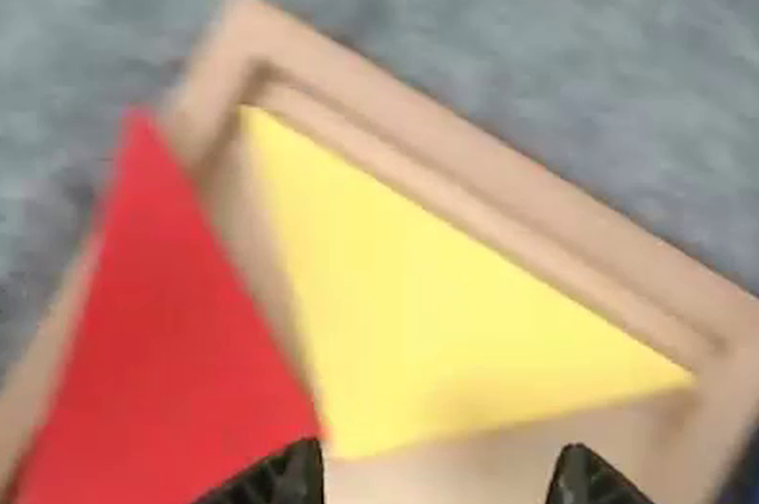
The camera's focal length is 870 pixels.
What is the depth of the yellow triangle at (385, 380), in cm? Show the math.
Actual span ~ 5.0 cm
Opposite edges: (338, 457), (472, 239)
Span in the image = sqrt((472 - 338)**2 + (457 - 239)**2) = 256 px
Distance from the camera = focal length * actual span / span in the image = 870 * 5.0 / 256 = 17.0 cm
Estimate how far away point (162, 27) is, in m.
0.184
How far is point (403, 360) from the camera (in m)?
0.172
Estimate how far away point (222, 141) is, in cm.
17.5
